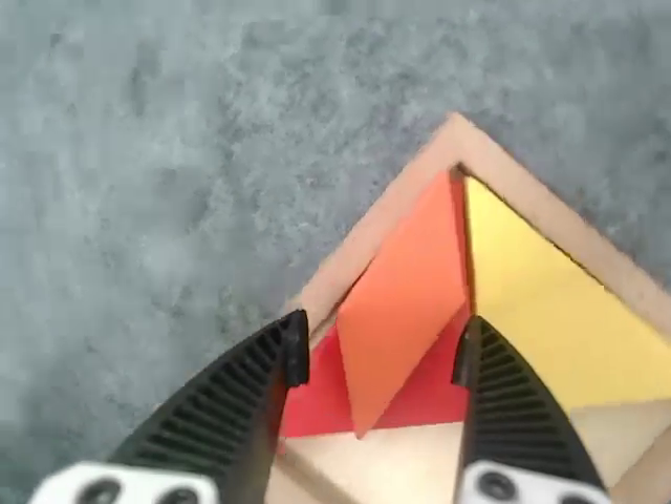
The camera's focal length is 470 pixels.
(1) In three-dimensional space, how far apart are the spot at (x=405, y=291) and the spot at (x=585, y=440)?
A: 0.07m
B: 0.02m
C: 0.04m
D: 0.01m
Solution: A
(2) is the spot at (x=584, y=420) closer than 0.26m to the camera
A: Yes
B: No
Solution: A
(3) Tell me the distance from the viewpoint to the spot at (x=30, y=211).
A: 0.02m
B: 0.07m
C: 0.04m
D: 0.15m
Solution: D
